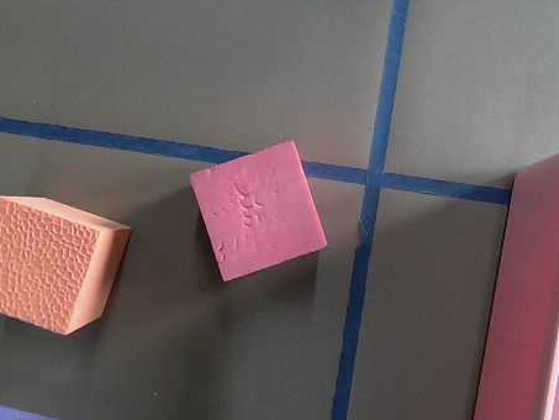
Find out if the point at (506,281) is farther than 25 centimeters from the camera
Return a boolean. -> true
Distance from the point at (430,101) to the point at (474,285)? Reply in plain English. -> Around 12.1 centimeters, point to point.
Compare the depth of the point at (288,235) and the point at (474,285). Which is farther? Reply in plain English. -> The more distant is the point at (474,285).
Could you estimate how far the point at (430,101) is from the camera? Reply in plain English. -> Close to 36.5 centimeters.
